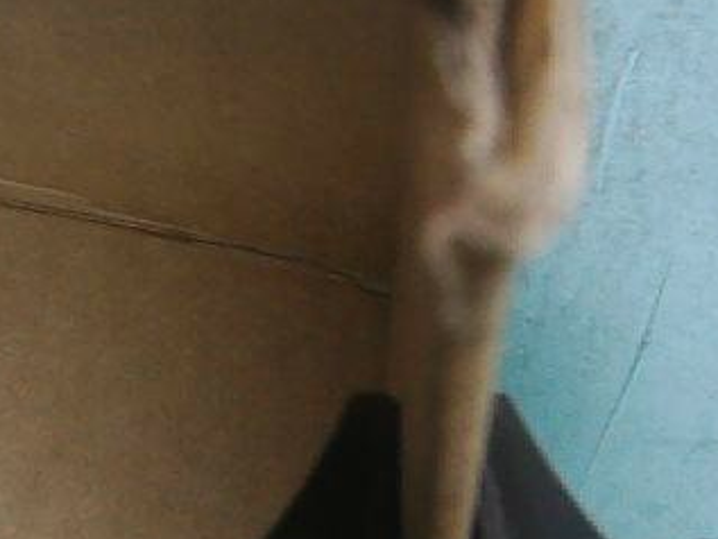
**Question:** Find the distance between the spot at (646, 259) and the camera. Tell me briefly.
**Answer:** Maybe 25.2 centimetres.

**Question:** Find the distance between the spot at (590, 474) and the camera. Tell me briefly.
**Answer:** Maybe 25.3 centimetres.

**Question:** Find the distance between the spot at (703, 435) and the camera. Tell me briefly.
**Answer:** Maybe 25.1 centimetres.

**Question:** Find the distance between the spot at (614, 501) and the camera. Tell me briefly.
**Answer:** Maybe 25.3 centimetres.

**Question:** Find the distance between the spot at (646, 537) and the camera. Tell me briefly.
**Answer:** Maybe 25.2 centimetres.

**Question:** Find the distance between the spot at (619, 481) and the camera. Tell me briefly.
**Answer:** Maybe 25.3 centimetres.

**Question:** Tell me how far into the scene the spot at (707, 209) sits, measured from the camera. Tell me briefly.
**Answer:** Depth: 25.0 centimetres.

